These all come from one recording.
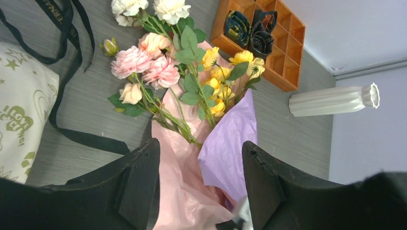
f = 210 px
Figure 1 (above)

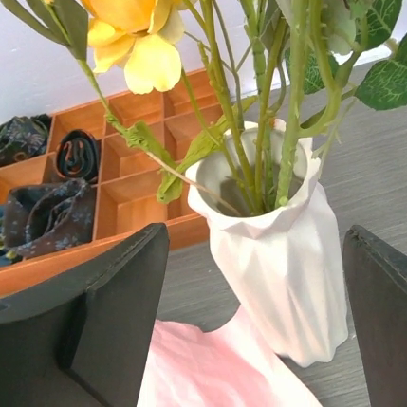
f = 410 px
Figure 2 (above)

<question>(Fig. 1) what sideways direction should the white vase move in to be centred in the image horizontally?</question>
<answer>Left</answer>
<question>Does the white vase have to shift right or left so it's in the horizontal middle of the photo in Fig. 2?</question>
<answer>Left</answer>
